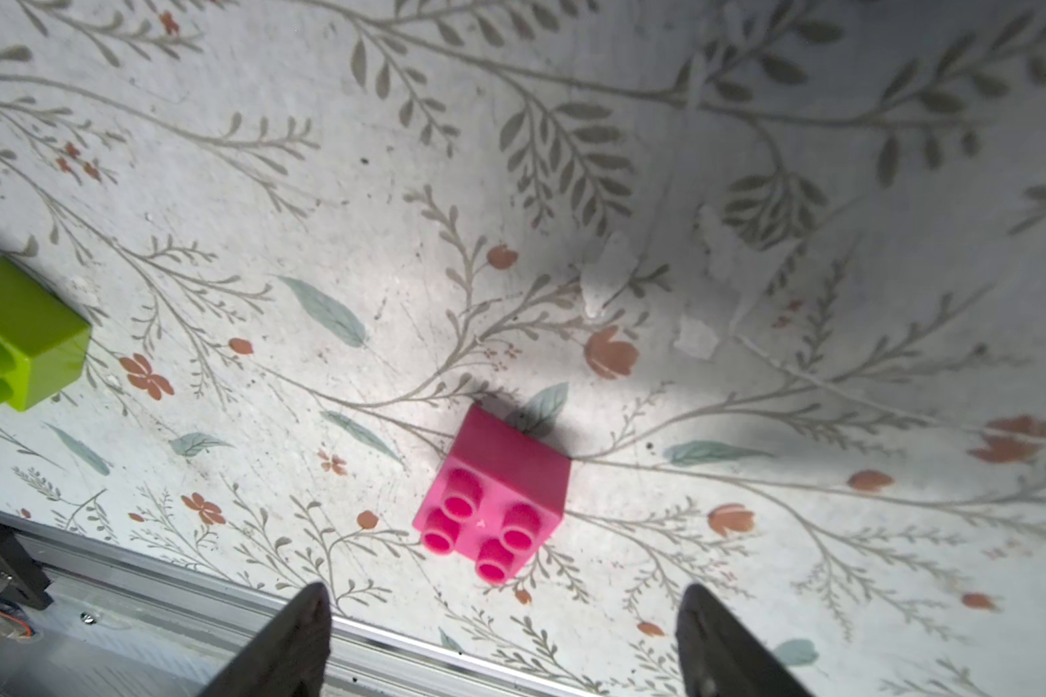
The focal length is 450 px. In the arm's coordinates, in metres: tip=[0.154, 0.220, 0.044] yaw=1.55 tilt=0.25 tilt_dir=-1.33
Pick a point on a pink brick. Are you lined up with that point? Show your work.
Pink brick: pixel (490, 514)
Spot straight below the gripper: (528, 542)
Offset right in the picture ~ -0.011 m
Offset up in the picture ~ 0.001 m
Picture right, in the arm's axes = (cos(yaw), sin(yaw)) = (cos(1.55), sin(1.55)) = (0.021, 1.000)
Picture up, in the arm's axes = (-sin(yaw), cos(yaw)) = (-1.000, 0.021)
Move = offset right * picture right + offset up * picture up = -0.011 * (0.021, 1.000) + 0.001 * (-1.000, 0.021) = (-0.001, -0.011) m
Target = tip + move = (0.154, 0.220) + (-0.001, -0.011) = (0.153, 0.209) m
Distance to move = sqrt((-0.001)**2 + (-0.011)**2) = 0.011 m
Lined up (within 0.02 m)? 0.011 < 0.02, so yes
